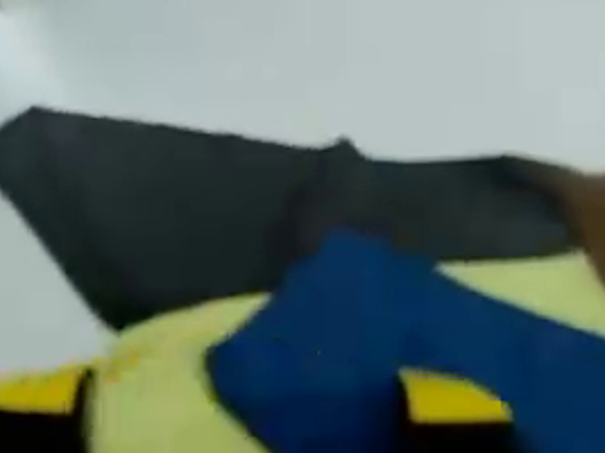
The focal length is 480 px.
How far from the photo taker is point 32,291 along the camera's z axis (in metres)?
0.212

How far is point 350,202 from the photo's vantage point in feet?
0.728

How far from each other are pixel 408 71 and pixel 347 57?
0.057 metres

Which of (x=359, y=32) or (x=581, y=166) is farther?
(x=359, y=32)

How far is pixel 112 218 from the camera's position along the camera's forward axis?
9.45 inches

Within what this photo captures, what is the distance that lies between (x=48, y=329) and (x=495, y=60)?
332 millimetres

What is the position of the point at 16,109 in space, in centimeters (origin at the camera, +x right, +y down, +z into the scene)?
(-28.3, -11.0, 40.1)

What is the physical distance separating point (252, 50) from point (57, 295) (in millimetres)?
277

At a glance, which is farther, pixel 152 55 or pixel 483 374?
pixel 152 55

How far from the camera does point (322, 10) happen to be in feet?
1.482

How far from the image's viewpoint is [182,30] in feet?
1.574

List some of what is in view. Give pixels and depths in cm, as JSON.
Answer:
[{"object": "blue shoulder", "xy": [551, 406], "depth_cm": 13.0}]

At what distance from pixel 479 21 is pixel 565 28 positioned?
0.264 ft

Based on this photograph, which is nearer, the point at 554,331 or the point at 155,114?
the point at 554,331

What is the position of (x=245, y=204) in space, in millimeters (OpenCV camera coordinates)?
(-28, -10, 234)

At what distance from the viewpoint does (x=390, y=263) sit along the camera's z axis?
7.47 inches

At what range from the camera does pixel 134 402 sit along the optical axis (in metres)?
0.153

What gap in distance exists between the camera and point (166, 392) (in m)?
0.156
